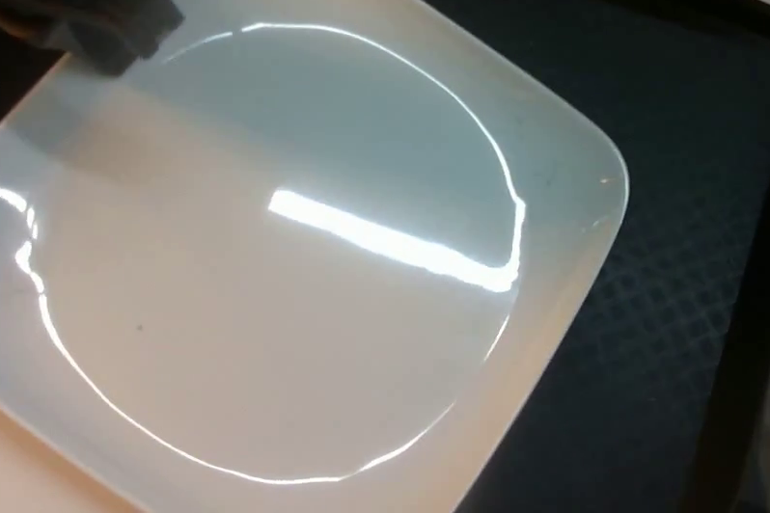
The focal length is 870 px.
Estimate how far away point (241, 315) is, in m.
0.378
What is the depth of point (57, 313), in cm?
36.7
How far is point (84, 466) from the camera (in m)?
0.351
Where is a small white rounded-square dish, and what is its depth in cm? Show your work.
Position in the image: (248, 263)
Opposite edges: (38, 85), (513, 416)
Size in pixels = sqrt((513 - 38)**2 + (416 - 85)**2) = 579 px
True size ~ 25.5 cm
Depth = focal length * true size / size in pixels = 870 * 25.5 / 579 = 38.3 cm
